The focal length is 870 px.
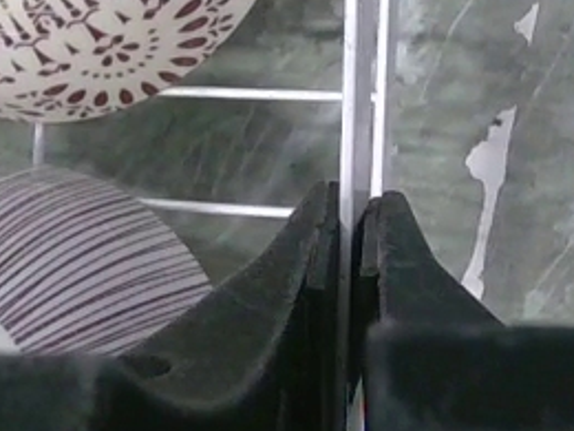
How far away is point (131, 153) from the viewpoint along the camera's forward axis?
25.5 cm

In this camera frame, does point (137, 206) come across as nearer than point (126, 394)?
No

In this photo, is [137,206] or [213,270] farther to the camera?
[213,270]

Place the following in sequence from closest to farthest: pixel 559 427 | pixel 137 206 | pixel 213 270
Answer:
pixel 559 427, pixel 137 206, pixel 213 270

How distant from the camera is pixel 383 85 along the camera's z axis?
22.9cm

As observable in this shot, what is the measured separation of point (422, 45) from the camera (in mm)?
233

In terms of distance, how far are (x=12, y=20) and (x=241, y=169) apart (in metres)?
0.09

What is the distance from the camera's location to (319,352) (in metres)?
0.09

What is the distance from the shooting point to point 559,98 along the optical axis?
8.76 inches

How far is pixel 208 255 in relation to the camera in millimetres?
247

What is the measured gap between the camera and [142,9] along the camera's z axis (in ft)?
0.58

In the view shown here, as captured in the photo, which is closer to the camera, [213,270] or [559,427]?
[559,427]

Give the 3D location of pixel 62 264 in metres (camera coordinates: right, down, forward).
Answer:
(-0.043, 0.009, 0.179)

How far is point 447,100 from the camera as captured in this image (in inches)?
9.08

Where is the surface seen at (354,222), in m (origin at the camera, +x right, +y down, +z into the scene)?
(0.010, 0.001, 0.127)

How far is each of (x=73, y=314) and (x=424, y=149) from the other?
10.3 cm

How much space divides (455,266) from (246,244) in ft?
0.19

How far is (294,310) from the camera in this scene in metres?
0.09

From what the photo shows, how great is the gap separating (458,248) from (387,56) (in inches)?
2.14

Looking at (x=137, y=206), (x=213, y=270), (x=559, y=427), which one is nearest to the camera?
(x=559, y=427)

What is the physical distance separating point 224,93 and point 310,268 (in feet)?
0.49

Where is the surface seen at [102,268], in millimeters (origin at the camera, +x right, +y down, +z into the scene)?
(-36, 10, 182)

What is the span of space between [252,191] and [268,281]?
0.14m
